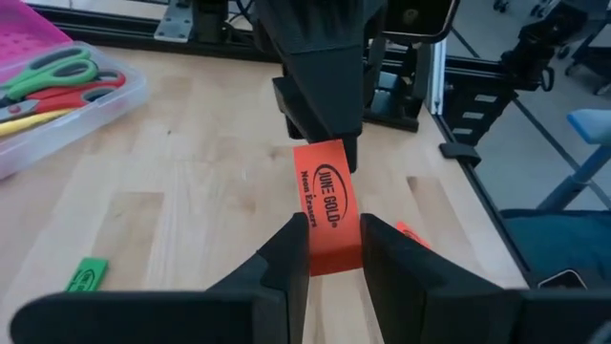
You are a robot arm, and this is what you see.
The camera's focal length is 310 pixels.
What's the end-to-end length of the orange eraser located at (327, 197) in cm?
4.8 centimetres
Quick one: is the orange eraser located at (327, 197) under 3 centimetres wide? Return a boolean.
true
